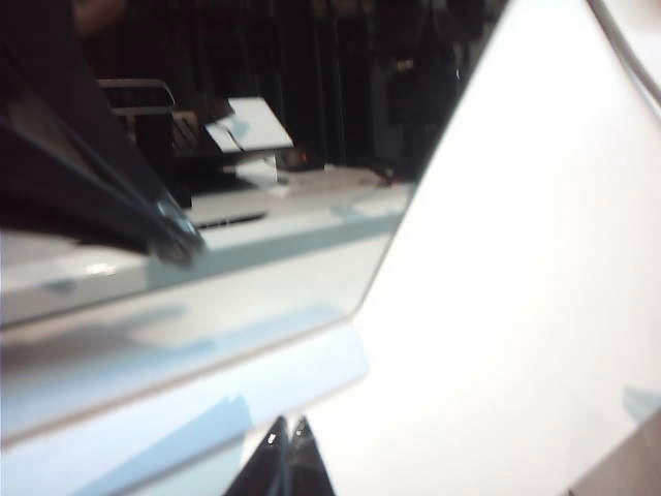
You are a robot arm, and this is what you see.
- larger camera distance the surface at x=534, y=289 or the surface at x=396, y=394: The surface at x=534, y=289
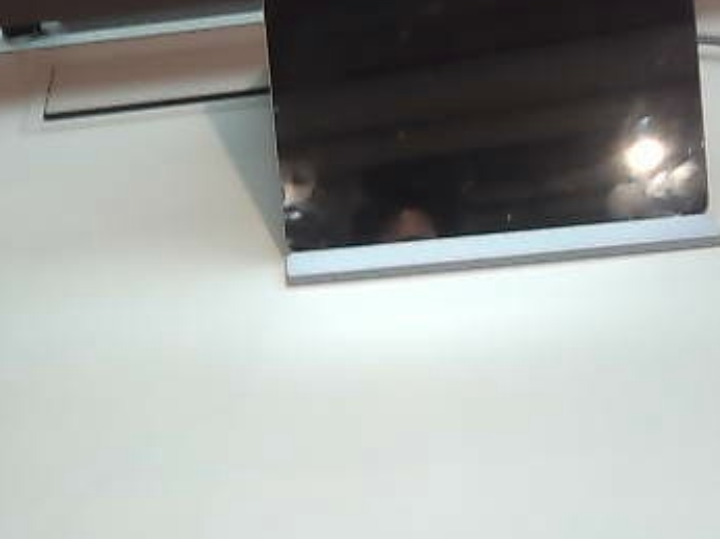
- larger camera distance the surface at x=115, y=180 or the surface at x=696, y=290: The surface at x=115, y=180
